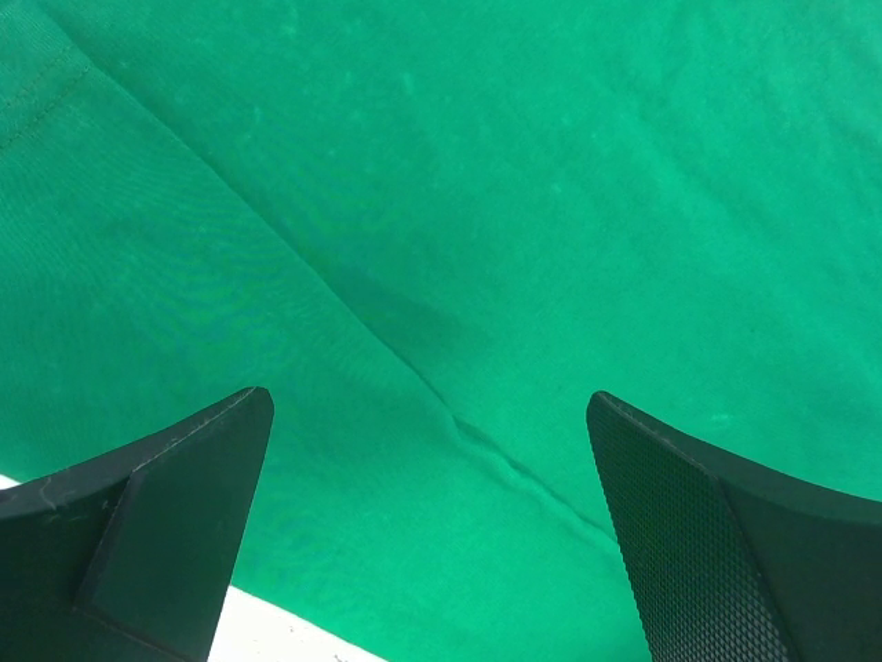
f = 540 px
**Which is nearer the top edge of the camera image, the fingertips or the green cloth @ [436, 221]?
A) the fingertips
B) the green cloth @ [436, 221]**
B) the green cloth @ [436, 221]

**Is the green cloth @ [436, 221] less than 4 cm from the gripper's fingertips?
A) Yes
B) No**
B) No

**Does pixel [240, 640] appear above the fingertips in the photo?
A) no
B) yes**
A) no

